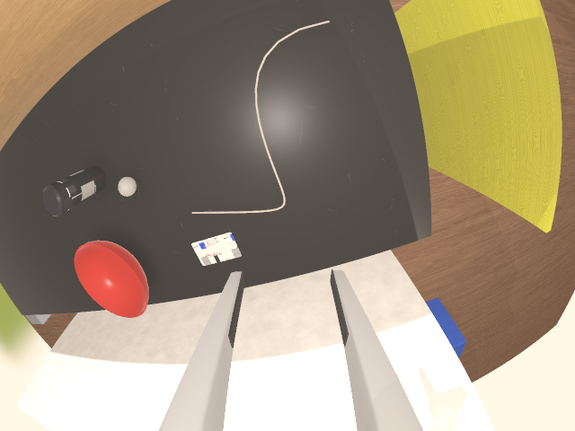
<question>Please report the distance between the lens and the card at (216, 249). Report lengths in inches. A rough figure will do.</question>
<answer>18 inches.</answer>
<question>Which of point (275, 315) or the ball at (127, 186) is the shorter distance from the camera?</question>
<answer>The ball at (127, 186).</answer>
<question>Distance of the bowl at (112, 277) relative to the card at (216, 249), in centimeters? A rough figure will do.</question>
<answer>30 centimeters.</answer>
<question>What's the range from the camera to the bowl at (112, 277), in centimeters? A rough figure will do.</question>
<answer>47 centimeters.</answer>
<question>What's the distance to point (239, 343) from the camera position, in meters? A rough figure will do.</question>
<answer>0.64 meters.</answer>
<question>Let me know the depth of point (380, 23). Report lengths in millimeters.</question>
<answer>289 millimeters.</answer>
